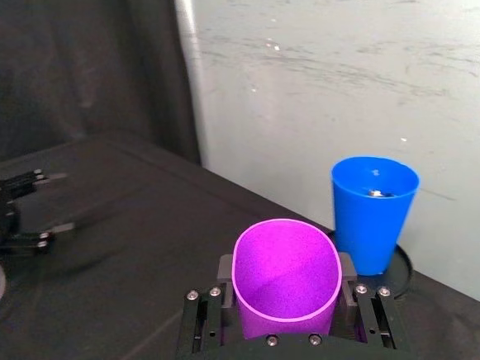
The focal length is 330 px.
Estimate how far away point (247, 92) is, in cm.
87.1
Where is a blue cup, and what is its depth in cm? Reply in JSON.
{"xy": [373, 211], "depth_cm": 22.0}
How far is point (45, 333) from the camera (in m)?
0.328
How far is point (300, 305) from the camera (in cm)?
17.4
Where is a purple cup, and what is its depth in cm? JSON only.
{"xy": [287, 282], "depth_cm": 17.3}
